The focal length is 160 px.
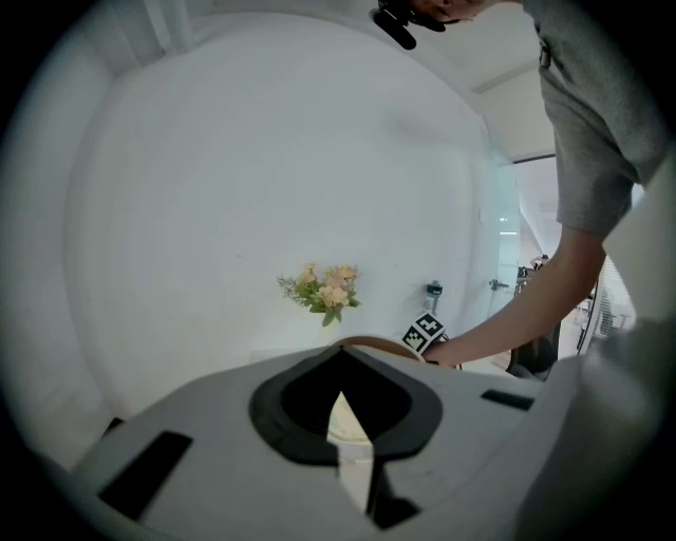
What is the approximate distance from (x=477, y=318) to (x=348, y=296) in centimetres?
124.0

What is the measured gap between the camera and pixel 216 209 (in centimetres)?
38.4

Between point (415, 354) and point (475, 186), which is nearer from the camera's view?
point (415, 354)

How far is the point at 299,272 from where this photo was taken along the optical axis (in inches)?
19.31

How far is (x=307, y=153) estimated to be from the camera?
448 millimetres

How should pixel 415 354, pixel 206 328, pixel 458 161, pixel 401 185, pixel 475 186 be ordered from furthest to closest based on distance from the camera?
pixel 475 186
pixel 458 161
pixel 401 185
pixel 206 328
pixel 415 354

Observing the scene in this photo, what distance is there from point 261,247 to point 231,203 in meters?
0.161

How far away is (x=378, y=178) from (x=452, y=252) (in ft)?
1.803

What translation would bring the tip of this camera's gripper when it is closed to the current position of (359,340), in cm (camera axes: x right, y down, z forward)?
(3.5, 9.3, 19.7)

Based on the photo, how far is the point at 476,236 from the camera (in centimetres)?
81.0

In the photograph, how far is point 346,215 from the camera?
20.41 inches

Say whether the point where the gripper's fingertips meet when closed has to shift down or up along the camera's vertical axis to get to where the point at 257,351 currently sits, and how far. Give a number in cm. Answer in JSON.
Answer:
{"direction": "down", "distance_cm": 22.5}

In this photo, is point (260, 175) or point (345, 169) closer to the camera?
point (260, 175)

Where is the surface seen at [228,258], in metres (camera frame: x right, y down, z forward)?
(-0.323, -0.031, 0.415)

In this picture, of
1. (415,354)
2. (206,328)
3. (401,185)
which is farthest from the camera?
(401,185)

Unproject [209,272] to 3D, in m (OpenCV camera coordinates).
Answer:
(-0.382, 0.009, 0.399)

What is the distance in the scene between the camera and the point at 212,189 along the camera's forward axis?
371 millimetres

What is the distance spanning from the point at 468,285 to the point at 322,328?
0.921 metres

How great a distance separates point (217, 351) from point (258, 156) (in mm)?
643

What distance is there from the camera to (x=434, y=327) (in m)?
0.322

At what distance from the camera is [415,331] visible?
331 millimetres

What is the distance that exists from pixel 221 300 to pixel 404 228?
0.697 meters

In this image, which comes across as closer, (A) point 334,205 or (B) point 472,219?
(A) point 334,205

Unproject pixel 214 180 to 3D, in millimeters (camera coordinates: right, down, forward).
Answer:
(-367, -265, 368)

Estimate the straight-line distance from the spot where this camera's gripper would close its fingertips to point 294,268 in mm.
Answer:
405

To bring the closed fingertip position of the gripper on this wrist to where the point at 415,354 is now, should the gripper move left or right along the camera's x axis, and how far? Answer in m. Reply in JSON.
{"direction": "right", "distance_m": 0.134}

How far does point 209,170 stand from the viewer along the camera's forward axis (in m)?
0.356
